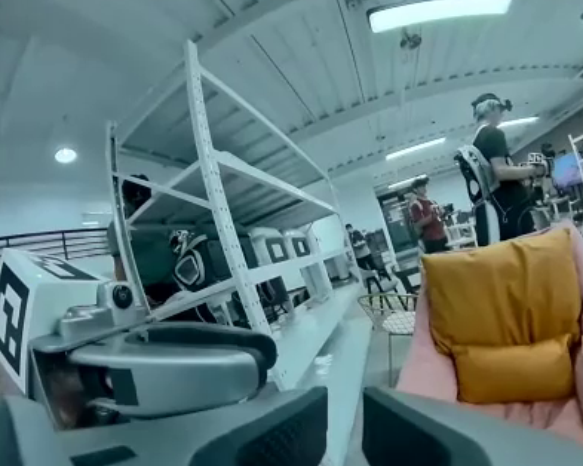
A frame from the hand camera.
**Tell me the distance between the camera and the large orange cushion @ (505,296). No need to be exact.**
438 millimetres

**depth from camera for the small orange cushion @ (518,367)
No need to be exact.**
317 millimetres

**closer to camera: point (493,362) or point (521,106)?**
Point (493,362)

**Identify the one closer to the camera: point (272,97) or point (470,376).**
Point (470,376)

